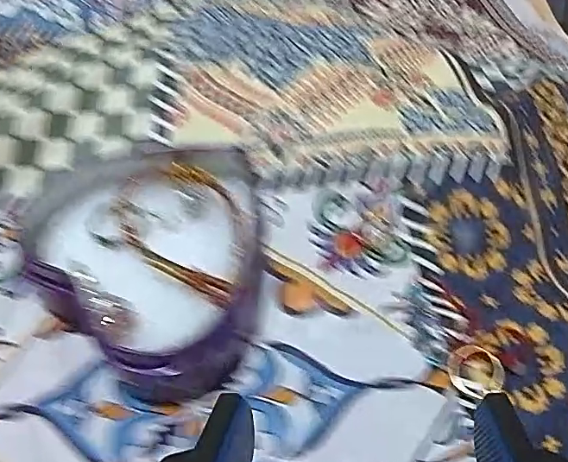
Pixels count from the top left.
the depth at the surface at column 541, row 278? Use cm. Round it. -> 23 centimeters
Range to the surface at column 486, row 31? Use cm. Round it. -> 53 centimeters
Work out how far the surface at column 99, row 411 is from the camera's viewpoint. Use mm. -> 173 millimeters
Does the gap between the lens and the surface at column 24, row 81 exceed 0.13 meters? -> yes
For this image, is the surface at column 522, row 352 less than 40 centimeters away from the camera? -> yes
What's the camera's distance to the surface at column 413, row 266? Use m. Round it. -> 0.23 meters
